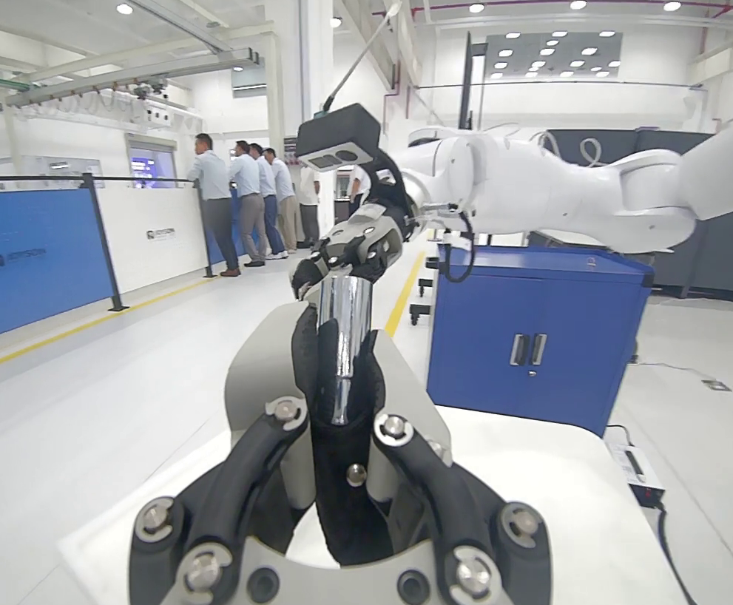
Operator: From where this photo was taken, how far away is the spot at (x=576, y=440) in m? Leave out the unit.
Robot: 0.63
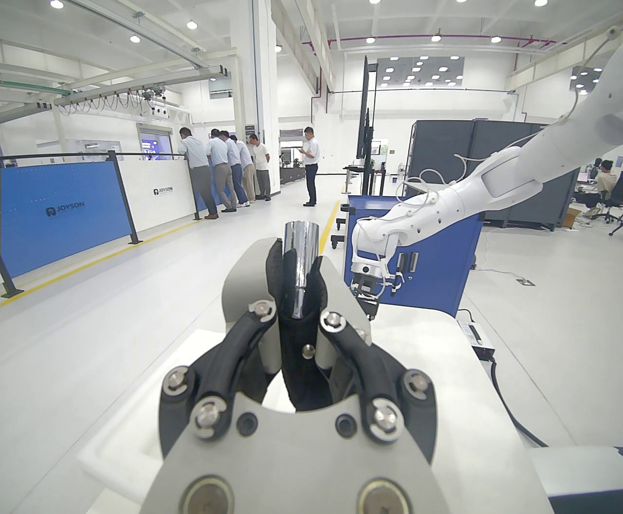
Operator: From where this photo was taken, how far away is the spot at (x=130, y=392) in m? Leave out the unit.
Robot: 1.09
